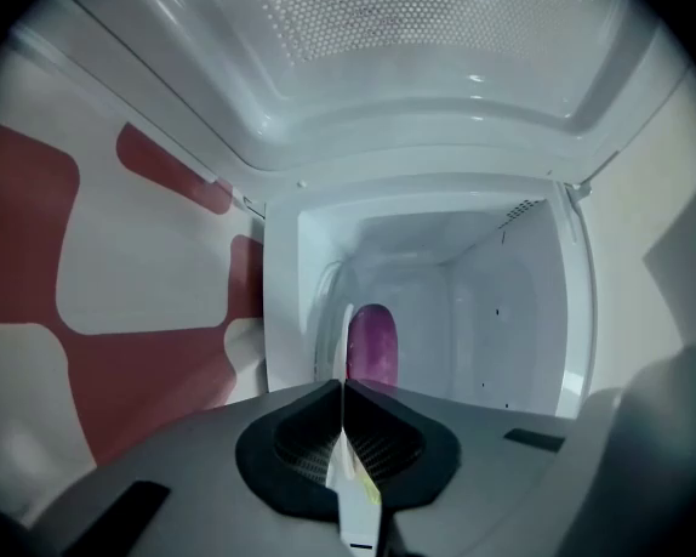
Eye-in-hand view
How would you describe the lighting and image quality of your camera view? The view is rather dim and slightly soft, with wide-angle distortion and dark corners.
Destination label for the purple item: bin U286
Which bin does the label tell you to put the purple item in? Bin U286
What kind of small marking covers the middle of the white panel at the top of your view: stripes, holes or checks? Holes
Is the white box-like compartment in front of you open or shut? Open
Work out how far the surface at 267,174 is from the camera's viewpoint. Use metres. 0.092
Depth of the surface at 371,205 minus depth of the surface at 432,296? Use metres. -0.209
